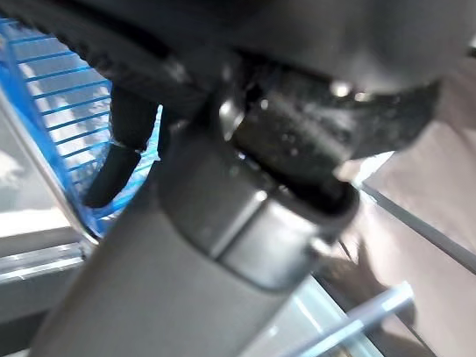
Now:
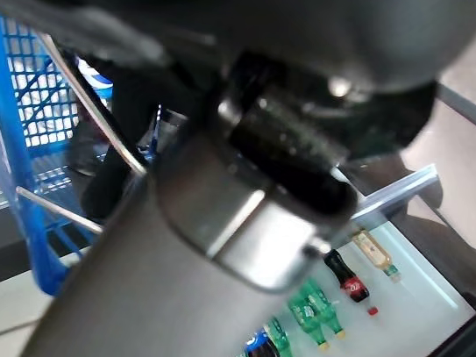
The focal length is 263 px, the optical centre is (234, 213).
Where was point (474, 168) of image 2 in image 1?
[443, 289]
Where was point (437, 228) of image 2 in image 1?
[413, 346]
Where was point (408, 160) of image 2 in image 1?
[379, 273]
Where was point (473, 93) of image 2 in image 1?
[434, 220]
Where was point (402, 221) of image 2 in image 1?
[379, 337]
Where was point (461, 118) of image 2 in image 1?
[425, 240]
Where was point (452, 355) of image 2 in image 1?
out of view
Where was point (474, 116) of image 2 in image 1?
[437, 240]
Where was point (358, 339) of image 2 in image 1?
out of view
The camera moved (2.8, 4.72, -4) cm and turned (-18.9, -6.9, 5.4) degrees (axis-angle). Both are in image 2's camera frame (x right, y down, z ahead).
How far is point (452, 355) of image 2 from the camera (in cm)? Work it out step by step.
In image 1: out of view, so can't triangulate
Depth by eye ≈ 57.8 cm
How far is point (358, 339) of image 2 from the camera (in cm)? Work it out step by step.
In image 1: out of view, so can't triangulate
Depth by eye ≈ 75.5 cm
